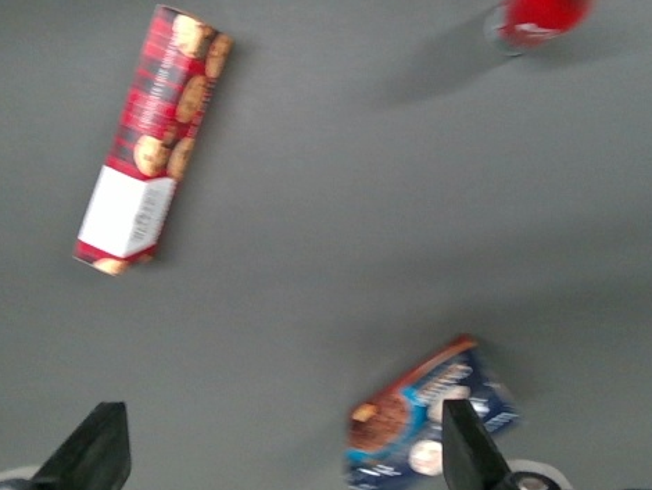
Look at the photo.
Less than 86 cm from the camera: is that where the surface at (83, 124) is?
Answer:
yes
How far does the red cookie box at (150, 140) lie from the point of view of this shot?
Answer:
about 41.7 cm
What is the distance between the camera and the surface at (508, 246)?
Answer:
about 50.3 cm
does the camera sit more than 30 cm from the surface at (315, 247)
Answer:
yes
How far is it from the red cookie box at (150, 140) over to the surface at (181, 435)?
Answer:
about 30.4 cm
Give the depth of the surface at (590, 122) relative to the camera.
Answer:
about 47.8 cm
